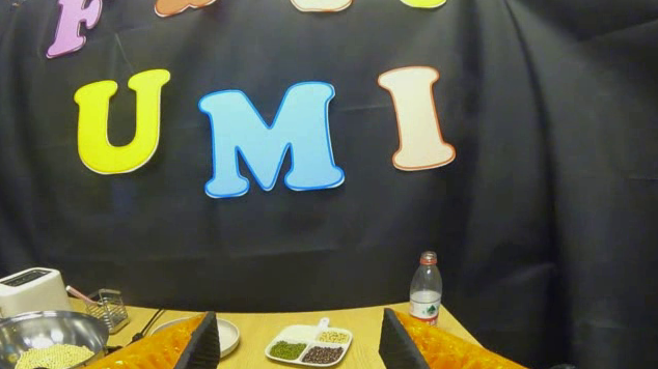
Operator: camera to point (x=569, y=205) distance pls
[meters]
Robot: approximately 0.685 m
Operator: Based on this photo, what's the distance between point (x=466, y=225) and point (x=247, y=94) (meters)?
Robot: approximately 0.713 m
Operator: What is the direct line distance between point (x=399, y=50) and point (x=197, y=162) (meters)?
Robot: approximately 0.660 m
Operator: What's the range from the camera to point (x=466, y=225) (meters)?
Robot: approximately 0.849 m
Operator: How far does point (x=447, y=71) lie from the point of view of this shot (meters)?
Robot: approximately 0.860 m
